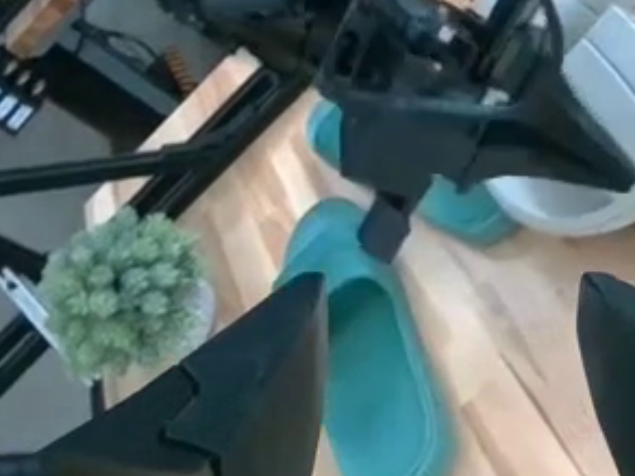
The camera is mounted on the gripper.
[request] From the camera, how far is the spot at pixel x=379, y=266, in inches?
[reply] About 20.5 in
[request] Guess how far the spot at pixel x=305, y=314 is from the lens. I need it in inches.
[reply] About 3.5 in
[request] How far is the spot at pixel x=135, y=142 away from the spot at pixel x=379, y=266, in inches?
[reply] About 62.6 in
